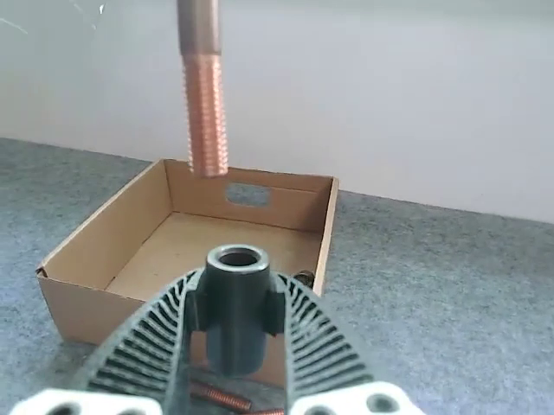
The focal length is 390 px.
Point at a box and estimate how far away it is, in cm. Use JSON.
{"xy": [173, 233], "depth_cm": 40.0}
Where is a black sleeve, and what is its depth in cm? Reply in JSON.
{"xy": [235, 298], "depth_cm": 10.9}
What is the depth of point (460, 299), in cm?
33.5
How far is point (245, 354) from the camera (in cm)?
11.7
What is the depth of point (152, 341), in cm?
9.1
